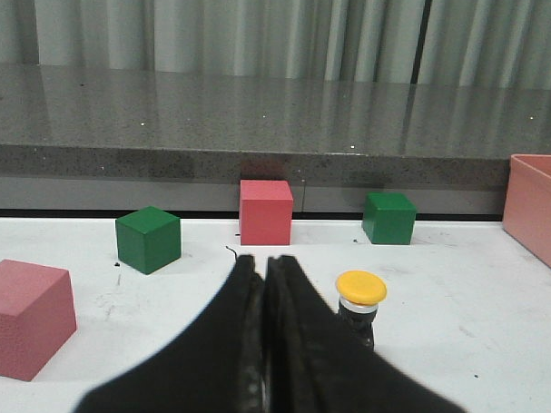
The scene depth at the spot at pixel 529,368 is 37.2 cm.
The scene depth at the spot at pixel 8,264 is 35.7 cm.
The scene depth at the spot at pixel 428,13 is 104.1 cm.
The scene depth at the spot at pixel 250,154 is 54.9 cm.
The scene depth at the spot at pixel 14,177 is 53.6 cm.
